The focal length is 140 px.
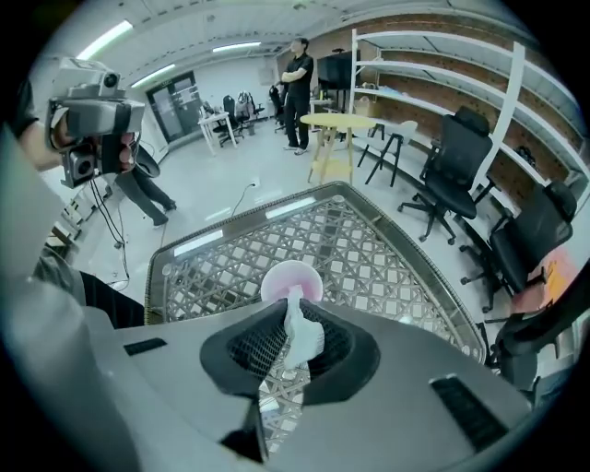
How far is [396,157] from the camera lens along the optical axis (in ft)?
3.78

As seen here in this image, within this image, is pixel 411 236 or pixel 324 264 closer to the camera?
pixel 324 264

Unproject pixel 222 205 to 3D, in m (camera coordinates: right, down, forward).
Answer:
(-0.849, -0.339, 1.511)

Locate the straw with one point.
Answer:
(297, 336)

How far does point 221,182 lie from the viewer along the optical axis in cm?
183.1

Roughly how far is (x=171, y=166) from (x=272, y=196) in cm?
354.2

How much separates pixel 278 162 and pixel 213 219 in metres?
1.32

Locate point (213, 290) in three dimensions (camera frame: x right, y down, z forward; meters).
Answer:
(-0.170, 0.119, 0.254)

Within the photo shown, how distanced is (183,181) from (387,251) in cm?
306.6

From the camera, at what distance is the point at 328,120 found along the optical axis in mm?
845

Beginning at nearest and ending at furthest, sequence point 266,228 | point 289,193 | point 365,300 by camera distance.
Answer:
point 365,300 < point 266,228 < point 289,193

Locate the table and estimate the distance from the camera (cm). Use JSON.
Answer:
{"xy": [369, 250], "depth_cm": 29.0}

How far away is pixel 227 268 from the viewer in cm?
28.3

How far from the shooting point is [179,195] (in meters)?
1.78

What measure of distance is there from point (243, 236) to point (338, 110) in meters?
3.65

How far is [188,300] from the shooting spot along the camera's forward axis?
0.24 m

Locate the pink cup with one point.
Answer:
(292, 279)

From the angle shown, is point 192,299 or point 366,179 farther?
point 366,179

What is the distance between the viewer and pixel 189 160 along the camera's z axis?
8.937 ft

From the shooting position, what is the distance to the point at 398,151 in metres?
1.10
